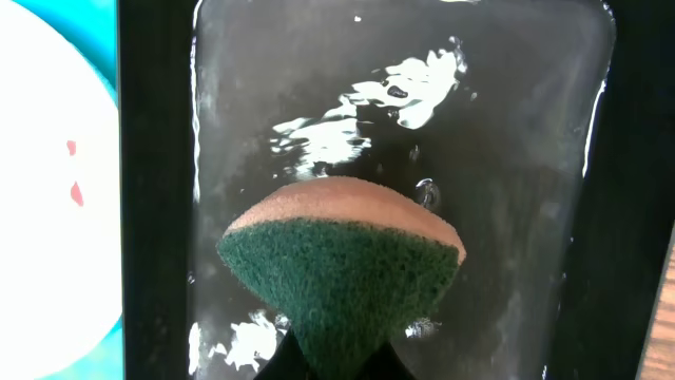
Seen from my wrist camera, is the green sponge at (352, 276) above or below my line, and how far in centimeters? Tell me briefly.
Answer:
Move 2.5 cm up.
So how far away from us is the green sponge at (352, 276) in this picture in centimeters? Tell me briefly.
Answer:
Somewhere near 7.0 cm.
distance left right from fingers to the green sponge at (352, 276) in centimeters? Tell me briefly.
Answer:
For the green sponge at (352, 276): 0.4 cm to the right.
